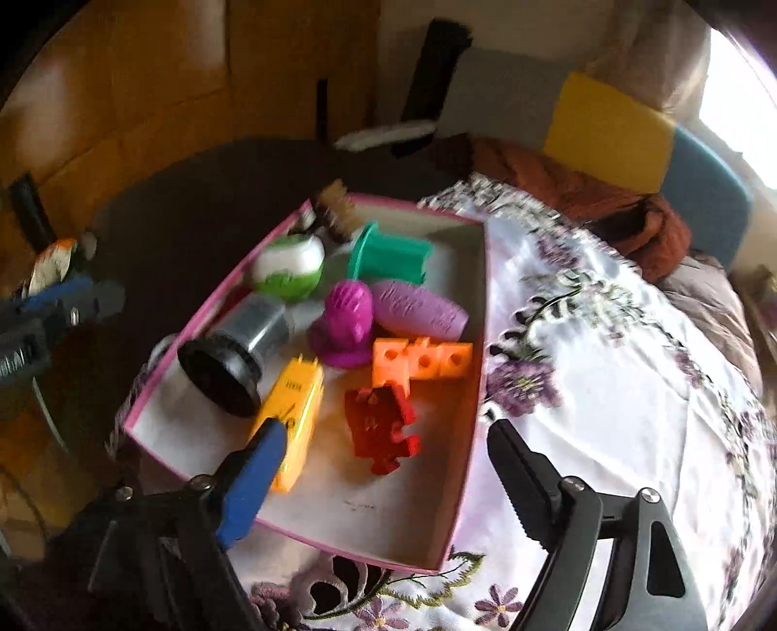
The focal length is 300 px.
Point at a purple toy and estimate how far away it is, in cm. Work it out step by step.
Position in the image: (347, 316)
Edge pixels: (337, 369), (344, 279)
Span in pixels = sqrt((344 - 337)^2 + (369 - 279)^2) = 90 px
Actual span ≈ 5.7 cm
Distance from the camera = focal length * actual span / span in pixels = 300 * 5.7 / 90 = 19.0 cm
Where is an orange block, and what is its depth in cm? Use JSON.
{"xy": [420, 362], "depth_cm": 17.0}
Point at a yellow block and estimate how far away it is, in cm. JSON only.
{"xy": [292, 413], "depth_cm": 12.7}
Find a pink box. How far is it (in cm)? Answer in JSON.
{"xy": [479, 311], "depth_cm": 20.1}
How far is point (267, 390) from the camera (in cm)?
17.5
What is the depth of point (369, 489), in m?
0.14
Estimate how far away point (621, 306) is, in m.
0.26
